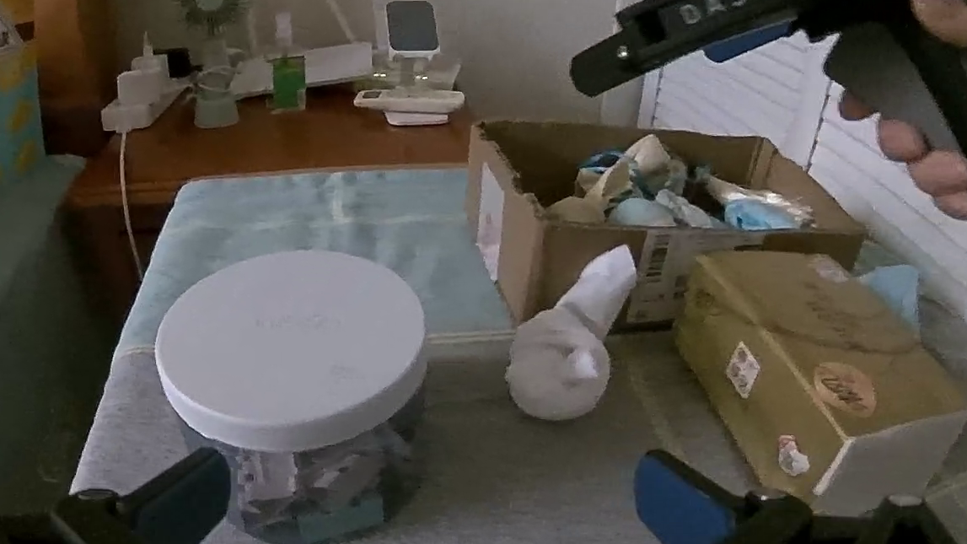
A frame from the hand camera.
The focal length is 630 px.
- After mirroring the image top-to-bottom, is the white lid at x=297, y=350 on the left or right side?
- left
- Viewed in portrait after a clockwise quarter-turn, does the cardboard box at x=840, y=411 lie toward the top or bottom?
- bottom
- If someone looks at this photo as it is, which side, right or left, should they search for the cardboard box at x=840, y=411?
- right
